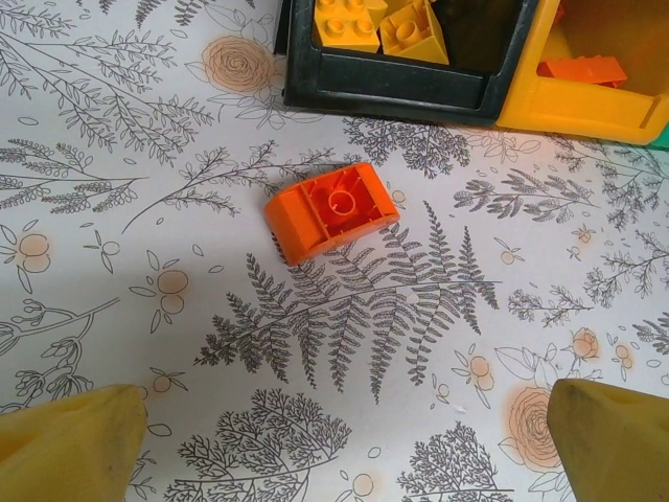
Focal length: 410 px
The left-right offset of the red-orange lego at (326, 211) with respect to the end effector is 0.8 cm left.
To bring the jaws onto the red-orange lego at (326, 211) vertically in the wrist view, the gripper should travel 0.5 cm up.
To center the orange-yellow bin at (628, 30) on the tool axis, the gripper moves 19.1 cm right and 8.7 cm up.
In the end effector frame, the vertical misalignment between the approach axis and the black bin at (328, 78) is 6.1 cm up.
